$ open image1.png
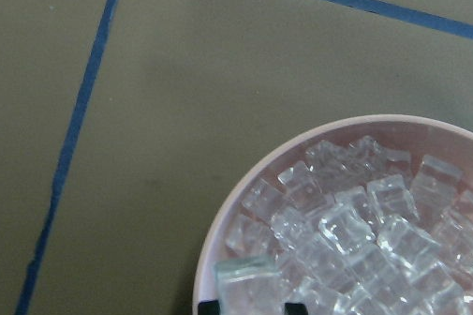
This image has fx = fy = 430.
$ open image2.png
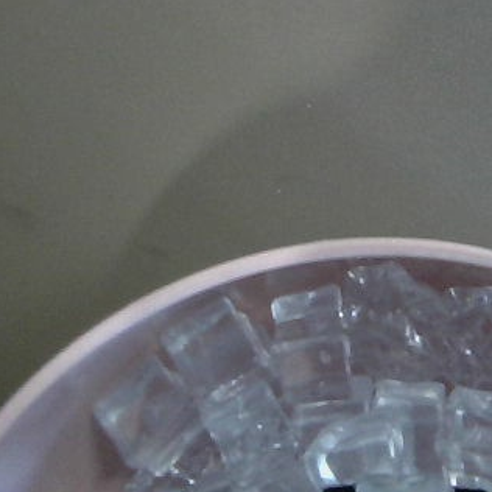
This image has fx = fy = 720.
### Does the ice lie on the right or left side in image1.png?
Right

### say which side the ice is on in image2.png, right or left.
Left

